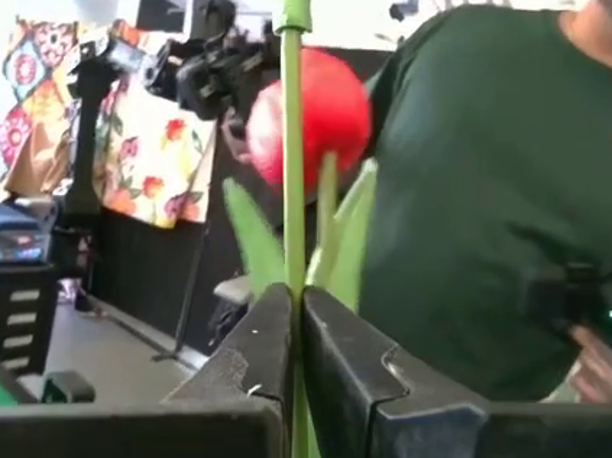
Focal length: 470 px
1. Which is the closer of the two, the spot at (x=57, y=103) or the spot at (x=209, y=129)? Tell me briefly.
I'd say the spot at (x=209, y=129).
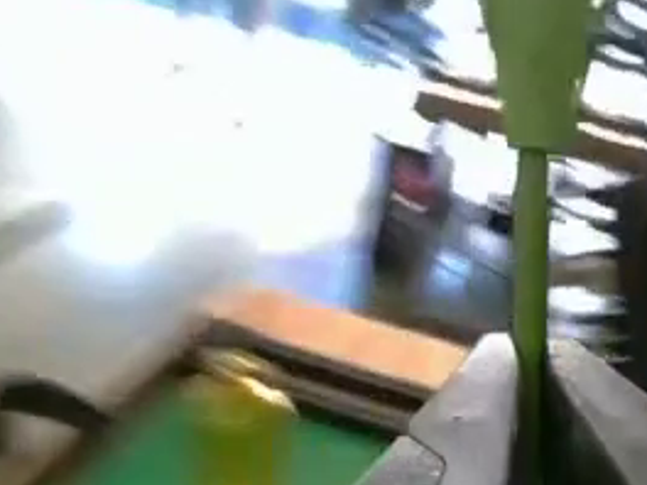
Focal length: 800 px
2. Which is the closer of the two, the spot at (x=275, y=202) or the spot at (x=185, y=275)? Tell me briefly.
I'd say the spot at (x=185, y=275).
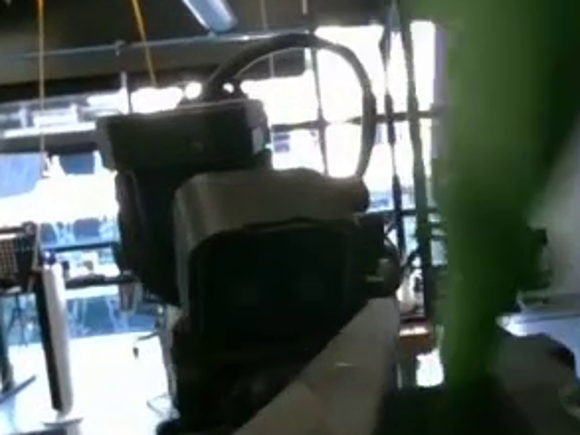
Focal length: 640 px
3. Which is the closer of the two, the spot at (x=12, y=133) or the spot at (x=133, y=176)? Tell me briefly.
I'd say the spot at (x=133, y=176).
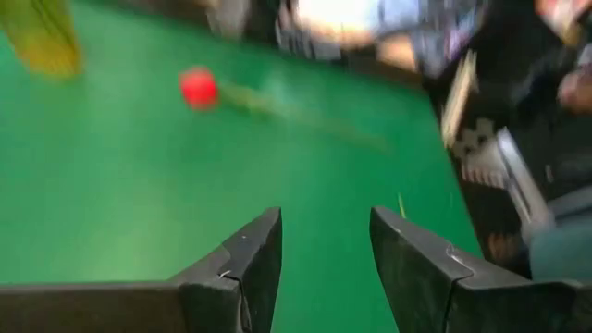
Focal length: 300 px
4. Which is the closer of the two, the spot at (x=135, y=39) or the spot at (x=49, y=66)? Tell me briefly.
I'd say the spot at (x=49, y=66).
